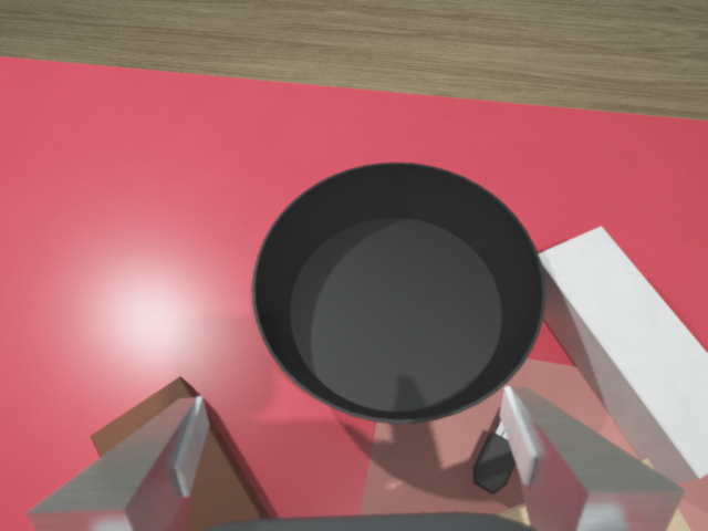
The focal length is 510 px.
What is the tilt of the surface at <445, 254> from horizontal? 0 deg
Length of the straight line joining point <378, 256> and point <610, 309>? 12.4 centimeters
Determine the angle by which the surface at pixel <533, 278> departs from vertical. 13 deg
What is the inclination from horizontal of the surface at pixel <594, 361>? 90 deg
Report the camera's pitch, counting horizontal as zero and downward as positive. 61 deg
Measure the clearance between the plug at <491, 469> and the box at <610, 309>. 4.1 centimeters
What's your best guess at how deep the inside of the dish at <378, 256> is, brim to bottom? 3.6 centimeters
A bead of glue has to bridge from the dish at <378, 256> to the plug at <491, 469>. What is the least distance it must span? 1.6 centimeters
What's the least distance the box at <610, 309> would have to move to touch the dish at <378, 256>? 0.4 centimeters
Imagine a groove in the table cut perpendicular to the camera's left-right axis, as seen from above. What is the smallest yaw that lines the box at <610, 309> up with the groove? 19 deg
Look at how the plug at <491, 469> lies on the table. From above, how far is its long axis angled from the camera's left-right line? 58 deg
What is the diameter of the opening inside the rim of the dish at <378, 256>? 14.0 centimeters
